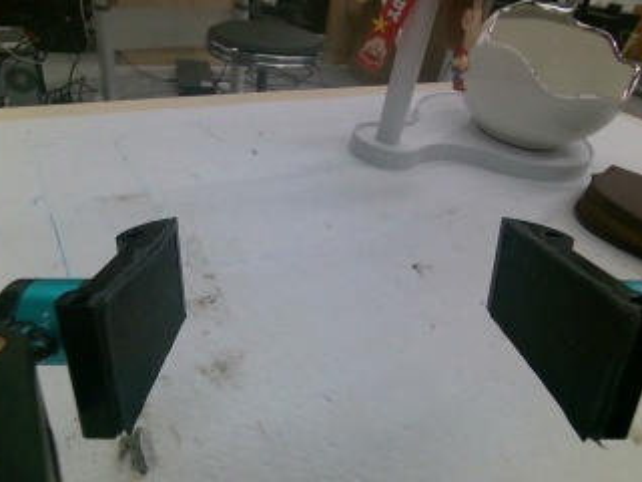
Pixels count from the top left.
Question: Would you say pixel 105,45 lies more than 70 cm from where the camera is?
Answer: yes

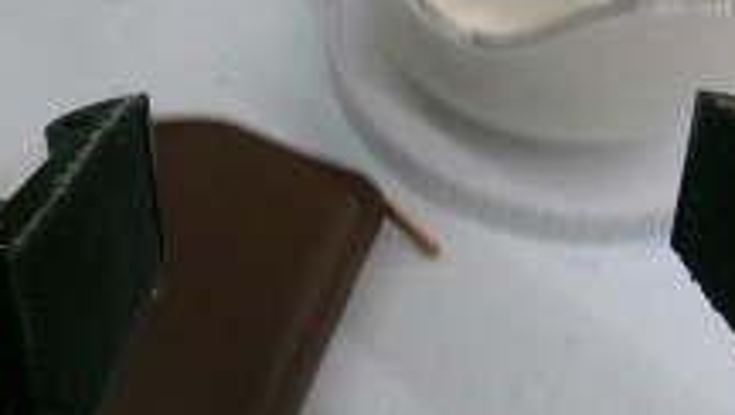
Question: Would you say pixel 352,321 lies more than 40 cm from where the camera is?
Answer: no

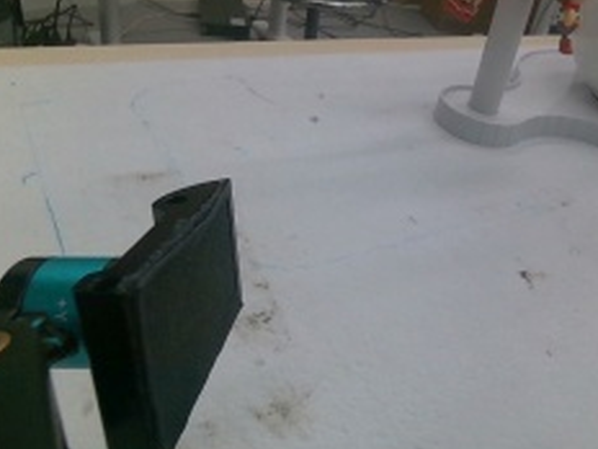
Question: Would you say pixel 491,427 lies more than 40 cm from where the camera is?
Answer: no

